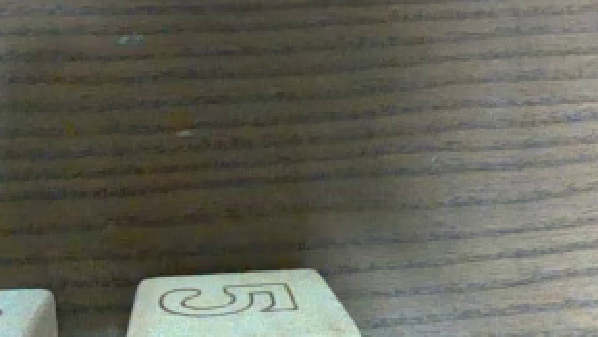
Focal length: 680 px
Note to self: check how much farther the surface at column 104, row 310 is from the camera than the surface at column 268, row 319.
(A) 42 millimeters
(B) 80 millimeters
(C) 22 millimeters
C
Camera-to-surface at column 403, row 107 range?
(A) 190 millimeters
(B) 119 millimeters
B
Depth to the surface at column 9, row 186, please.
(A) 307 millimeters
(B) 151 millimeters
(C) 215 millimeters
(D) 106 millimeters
D
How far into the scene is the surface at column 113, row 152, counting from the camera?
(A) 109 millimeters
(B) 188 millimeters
A
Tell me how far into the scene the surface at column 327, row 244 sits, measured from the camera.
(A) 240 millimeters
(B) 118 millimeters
B
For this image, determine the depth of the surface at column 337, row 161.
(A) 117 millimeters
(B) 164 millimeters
A
